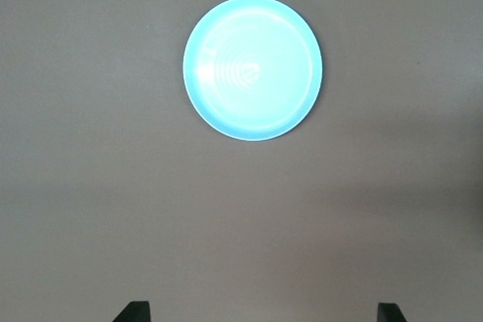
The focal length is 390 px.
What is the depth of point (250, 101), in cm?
53.1
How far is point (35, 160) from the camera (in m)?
0.56
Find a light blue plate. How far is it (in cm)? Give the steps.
Pixel: (252, 58)
Opposite edges: (183, 68), (321, 68)
Size in pixels = 321 - 183 = 138 px
Actual size ≈ 18.4 cm
Depth = focal length * actual size / size in pixels = 390 * 18.4 / 138 = 52.0 cm
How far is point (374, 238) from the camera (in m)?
0.57
